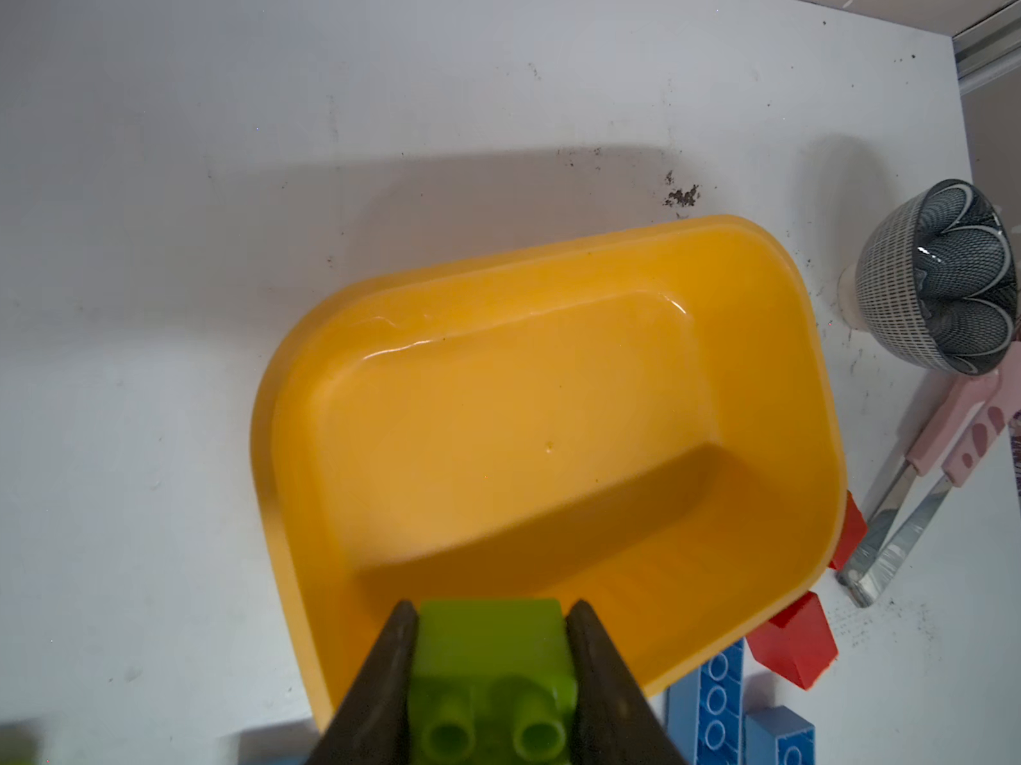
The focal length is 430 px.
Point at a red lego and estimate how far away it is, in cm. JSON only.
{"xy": [794, 642], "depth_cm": 23.7}
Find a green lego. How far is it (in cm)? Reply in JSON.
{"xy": [495, 687], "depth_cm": 7.8}
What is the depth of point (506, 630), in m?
0.087
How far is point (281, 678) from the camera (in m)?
0.180
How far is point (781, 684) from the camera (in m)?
0.274
